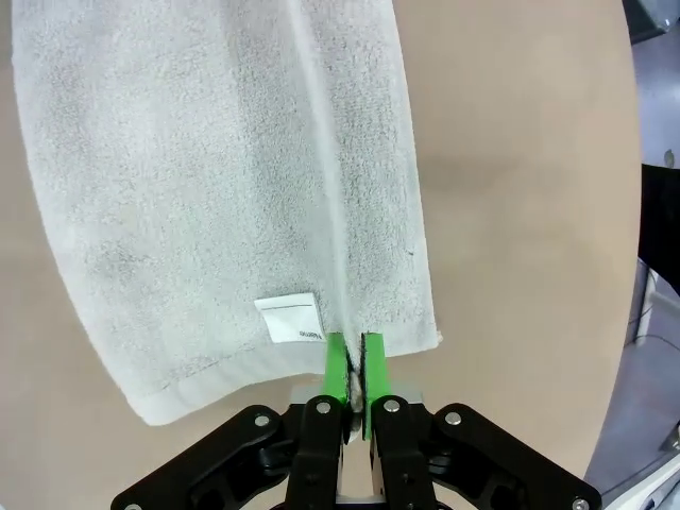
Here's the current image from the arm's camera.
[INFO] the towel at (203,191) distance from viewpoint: 16 cm
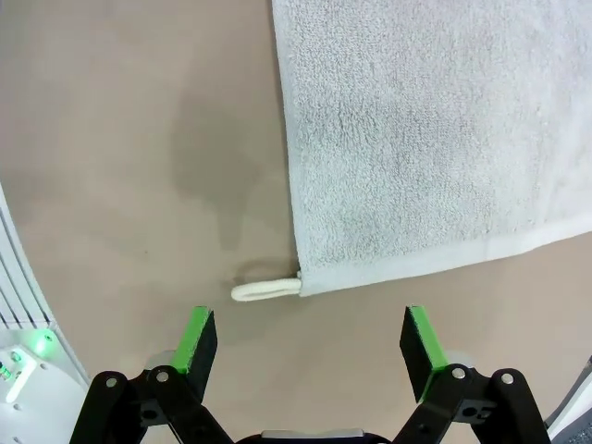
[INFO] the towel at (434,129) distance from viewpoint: 16 cm
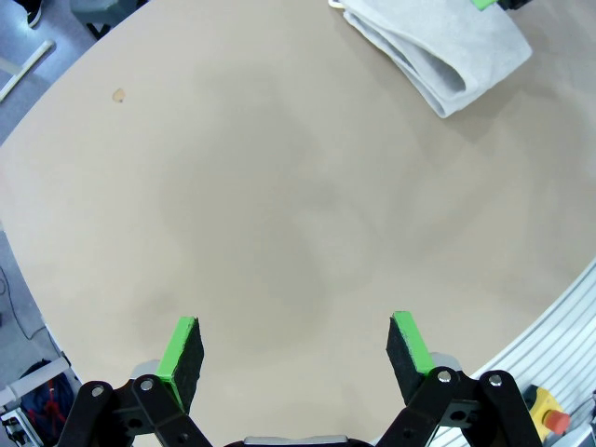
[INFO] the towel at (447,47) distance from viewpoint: 32 cm
